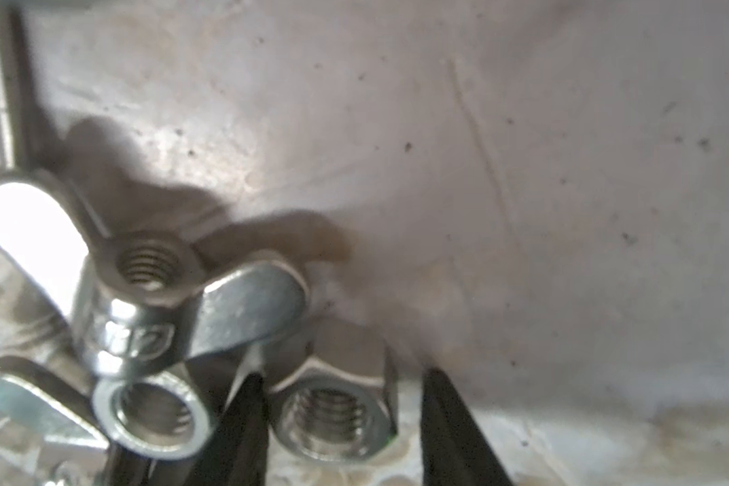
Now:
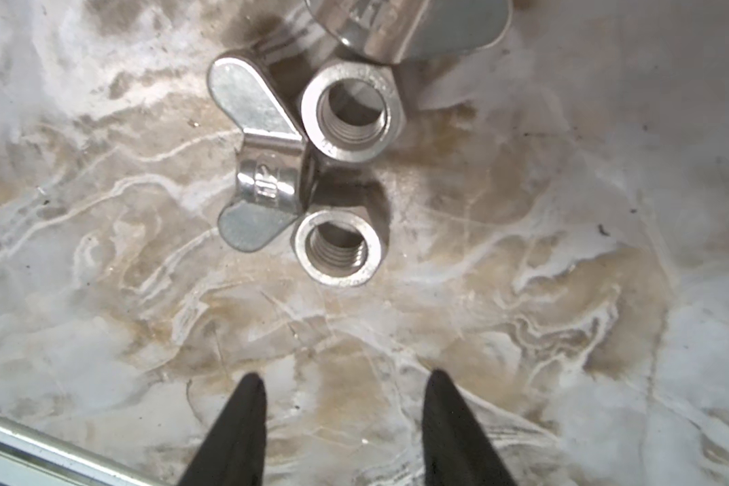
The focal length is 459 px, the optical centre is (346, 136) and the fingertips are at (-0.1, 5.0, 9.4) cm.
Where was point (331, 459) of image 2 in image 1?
out of view
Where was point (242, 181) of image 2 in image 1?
out of view
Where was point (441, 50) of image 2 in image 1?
[235, 342]
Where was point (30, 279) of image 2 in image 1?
out of view
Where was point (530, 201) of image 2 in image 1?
[405, 442]
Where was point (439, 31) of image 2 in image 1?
[228, 325]
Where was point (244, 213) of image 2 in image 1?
out of view
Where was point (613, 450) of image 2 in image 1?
out of view
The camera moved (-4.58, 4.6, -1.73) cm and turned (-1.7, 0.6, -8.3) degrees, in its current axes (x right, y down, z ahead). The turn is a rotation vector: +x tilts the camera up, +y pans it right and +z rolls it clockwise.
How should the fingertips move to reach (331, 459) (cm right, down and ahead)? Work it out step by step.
Same point in image 1: out of view, so can't triangulate
Estimated depth ≈ 17.1 cm
Right of the camera ≈ -0.5 cm
Down from the camera ≈ 11.3 cm
From the fingertips = (right, down, depth) - fingertips = (-0.5, 11.3, 17.1) - (-0.1, 5.0, 9.4) = (-0.4, 6.3, 7.7) cm
Between the fingers? no
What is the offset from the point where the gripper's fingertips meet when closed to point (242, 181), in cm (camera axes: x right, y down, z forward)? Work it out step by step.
Same point in image 1: out of view, so can't triangulate
Estimated depth ≈ 11.3 cm
Right of the camera = (x - centre x) · depth / focal length = (242 - 346) · 11.3 / 459 = -2.6 cm
Down from the camera = (y - centre y) · depth / focal length = (181 - 136) · 11.3 / 459 = 1.1 cm
From the fingertips = (right, down, depth) - fingertips = (-2.6, 1.1, 11.3) - (-0.1, 5.0, 9.4) = (-2.5, -3.9, 1.9) cm
Between the fingers? no
